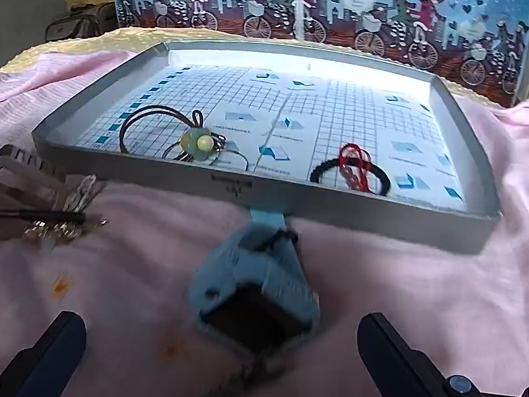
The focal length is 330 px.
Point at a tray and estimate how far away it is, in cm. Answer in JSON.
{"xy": [333, 198], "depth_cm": 16.5}
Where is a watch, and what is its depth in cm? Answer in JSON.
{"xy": [258, 292], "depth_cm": 11.5}
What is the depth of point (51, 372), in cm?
7.6
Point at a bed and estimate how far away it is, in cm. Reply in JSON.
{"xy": [491, 304], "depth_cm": 12.8}
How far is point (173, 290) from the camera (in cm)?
15.2
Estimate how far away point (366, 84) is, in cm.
32.2
